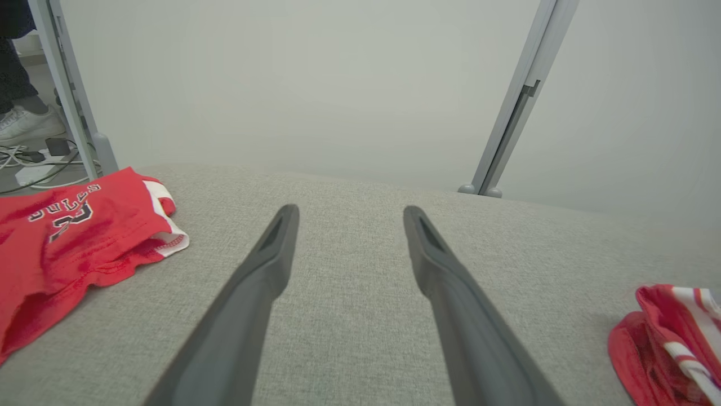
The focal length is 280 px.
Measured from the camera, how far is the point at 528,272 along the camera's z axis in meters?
0.258

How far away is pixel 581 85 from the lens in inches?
22.24

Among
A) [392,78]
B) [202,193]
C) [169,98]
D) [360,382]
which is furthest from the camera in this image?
[169,98]

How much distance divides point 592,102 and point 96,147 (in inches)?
48.90

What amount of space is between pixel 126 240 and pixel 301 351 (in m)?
0.169

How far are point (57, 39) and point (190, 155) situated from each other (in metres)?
0.386

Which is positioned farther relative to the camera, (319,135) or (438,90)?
(319,135)

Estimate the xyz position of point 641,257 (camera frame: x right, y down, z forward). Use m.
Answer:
(0.323, 0.073, 0.302)

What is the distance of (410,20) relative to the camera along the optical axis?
21.08 inches

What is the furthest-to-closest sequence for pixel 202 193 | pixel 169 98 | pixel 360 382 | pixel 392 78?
pixel 169 98, pixel 392 78, pixel 202 193, pixel 360 382

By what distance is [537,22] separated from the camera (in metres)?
0.517

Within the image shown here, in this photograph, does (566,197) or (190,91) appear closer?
(190,91)

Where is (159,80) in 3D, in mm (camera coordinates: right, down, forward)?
(-470, -268, 633)

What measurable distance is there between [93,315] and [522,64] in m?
0.730

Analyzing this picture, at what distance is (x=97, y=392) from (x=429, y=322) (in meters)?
0.206

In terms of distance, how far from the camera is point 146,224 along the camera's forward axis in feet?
0.724

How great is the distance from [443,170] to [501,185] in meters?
0.156

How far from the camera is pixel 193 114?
2.196ft

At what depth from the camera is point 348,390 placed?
159mm

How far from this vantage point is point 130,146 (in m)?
0.732

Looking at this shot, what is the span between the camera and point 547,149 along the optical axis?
644mm

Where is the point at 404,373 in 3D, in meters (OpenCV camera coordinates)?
(0.028, 0.111, 0.170)
